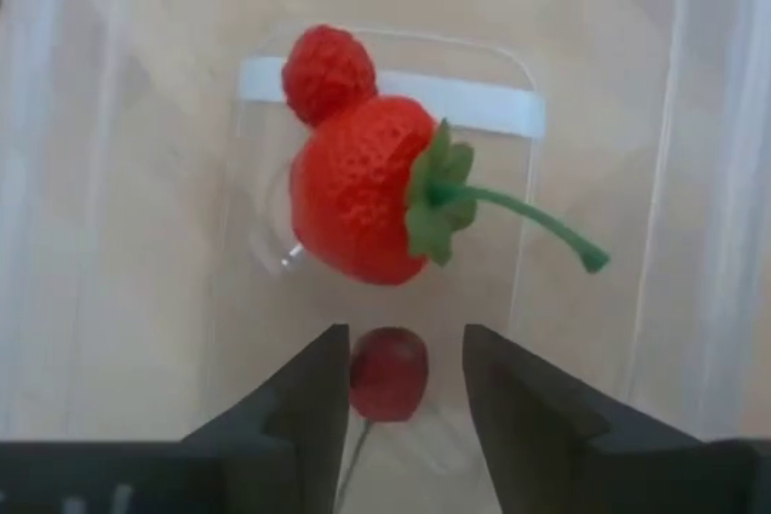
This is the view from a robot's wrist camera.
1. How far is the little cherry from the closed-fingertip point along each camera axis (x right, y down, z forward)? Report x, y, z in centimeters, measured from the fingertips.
(-0.6, 1.0, 0.6)
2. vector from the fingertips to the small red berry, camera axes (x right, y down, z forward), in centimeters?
(-1.9, -6.1, -0.5)
